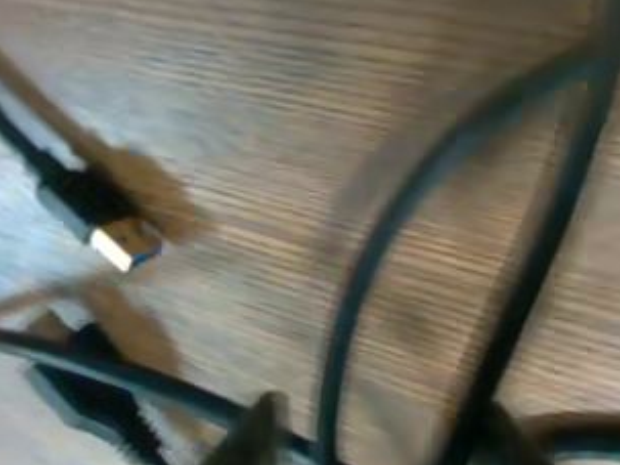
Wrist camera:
> Need depth of the spot at pixel (27,33) from the camera. Measure in inches. Roughly is fine. Say it as you would aloud.
Seven inches
> Which of these is closer to the viewer: the spot at pixel (336,324) or the spot at pixel (1,117)?
The spot at pixel (336,324)
> How far would I have to move to get from the gold-tipped USB plug seen at (115,244) to the spot at pixel (27,33) in a straight line? Measure in inches. Roughly is fine. Say it as you would aloud.
Two inches
> What's the distance from my viewpoint to the gold-tipped USB plug seen at (115,244)? Measure in inches. Roughly is fine. Say it as you would aloud.
Seven inches
